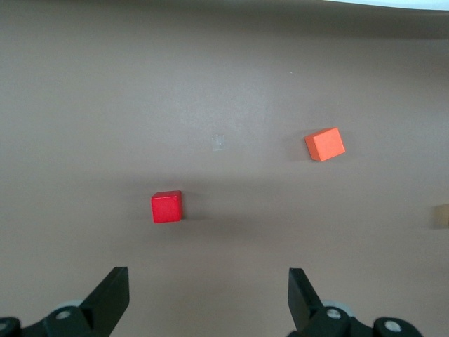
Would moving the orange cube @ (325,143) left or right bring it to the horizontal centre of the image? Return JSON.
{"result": "left"}
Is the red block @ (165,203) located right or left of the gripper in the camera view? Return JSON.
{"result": "left"}
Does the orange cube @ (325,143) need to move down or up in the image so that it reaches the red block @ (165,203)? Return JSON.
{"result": "down"}
